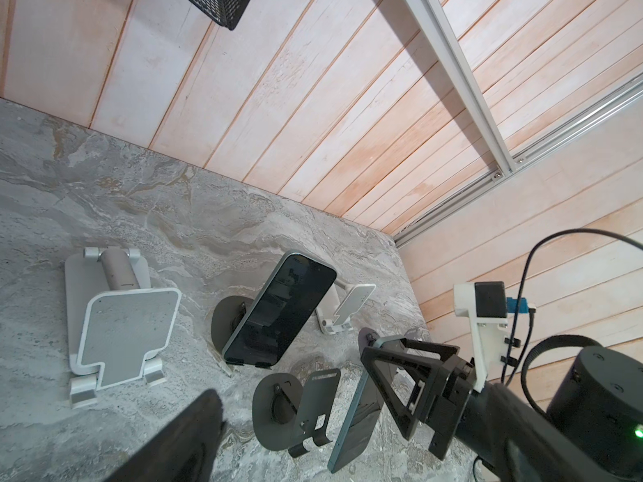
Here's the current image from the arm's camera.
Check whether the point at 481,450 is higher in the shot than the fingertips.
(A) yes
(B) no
(B)
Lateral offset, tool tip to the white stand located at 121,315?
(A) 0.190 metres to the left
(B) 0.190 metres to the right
(A)
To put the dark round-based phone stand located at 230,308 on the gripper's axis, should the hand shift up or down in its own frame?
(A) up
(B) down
(B)
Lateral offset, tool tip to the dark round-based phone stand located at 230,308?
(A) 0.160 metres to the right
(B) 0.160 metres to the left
(B)
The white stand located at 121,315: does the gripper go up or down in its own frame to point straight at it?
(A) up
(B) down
(B)
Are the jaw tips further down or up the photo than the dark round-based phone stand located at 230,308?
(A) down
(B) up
(A)
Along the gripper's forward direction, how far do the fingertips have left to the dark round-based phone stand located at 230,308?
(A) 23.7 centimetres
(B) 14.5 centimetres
(A)
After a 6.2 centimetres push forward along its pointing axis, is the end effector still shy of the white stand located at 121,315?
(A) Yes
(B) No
(A)
